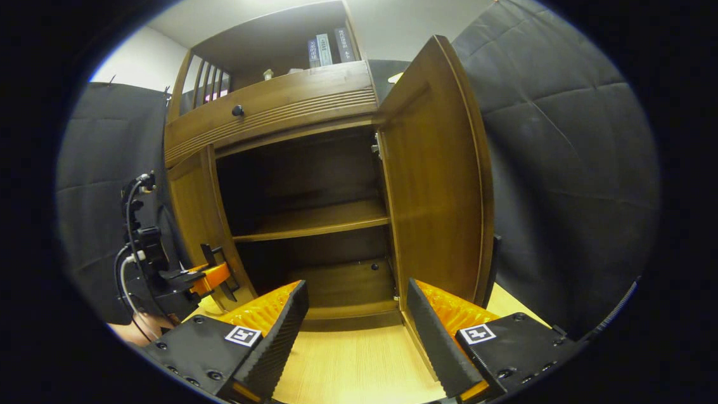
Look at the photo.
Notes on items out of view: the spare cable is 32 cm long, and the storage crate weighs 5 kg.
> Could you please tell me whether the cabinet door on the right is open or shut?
Wide open
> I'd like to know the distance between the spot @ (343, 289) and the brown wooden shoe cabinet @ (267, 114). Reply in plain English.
The real-world distance between the spot @ (343, 289) and the brown wooden shoe cabinet @ (267, 114) is approximately 62.2 cm.
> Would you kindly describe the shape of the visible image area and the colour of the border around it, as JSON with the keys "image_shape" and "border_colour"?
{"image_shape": "roughly circular", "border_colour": "black"}
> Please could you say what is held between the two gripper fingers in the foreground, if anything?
Nothing, it's empty
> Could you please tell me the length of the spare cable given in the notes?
The spare cable is 32 cm long.
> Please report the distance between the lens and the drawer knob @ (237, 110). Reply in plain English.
The camera depth at the drawer knob @ (237, 110) is 31.4 cm.
